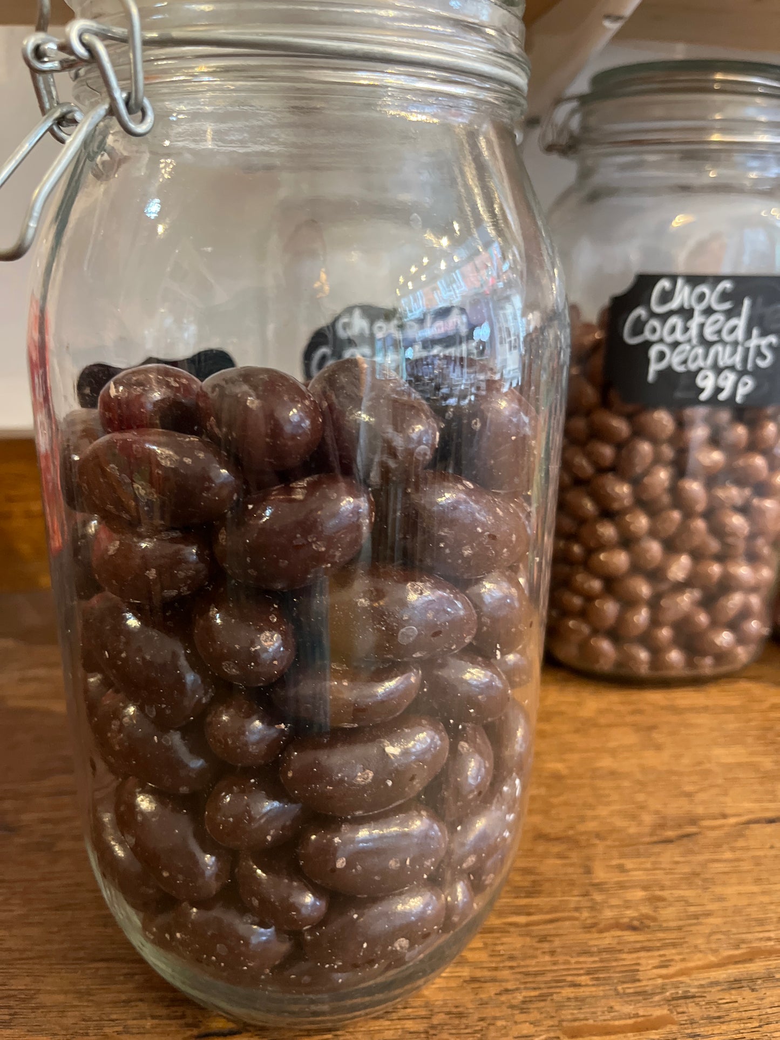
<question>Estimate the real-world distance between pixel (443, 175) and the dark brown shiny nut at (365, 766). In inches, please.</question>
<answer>Approx. 6 inches.</answer>
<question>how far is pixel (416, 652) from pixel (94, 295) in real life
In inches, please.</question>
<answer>Approx. 5 inches.</answer>
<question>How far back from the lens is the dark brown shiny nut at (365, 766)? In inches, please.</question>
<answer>Approx. 9 inches.</answer>
